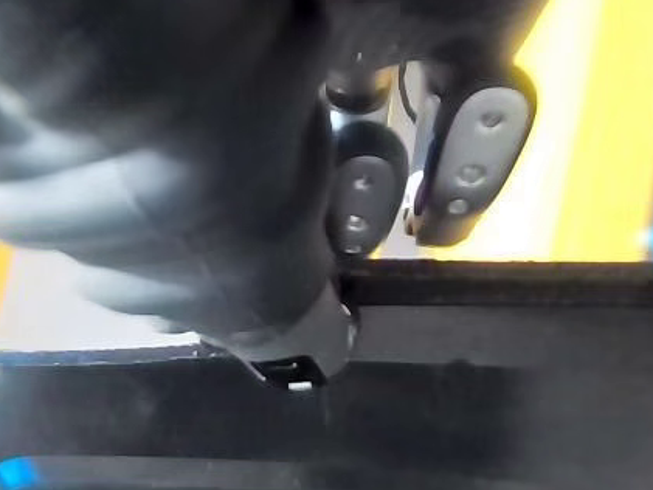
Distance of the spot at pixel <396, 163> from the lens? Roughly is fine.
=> approximately 98 mm
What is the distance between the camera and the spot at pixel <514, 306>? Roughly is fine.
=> approximately 87 mm
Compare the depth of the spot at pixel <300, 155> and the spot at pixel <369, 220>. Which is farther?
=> the spot at pixel <369, 220>
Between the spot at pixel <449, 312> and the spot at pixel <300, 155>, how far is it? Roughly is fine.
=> approximately 43 mm
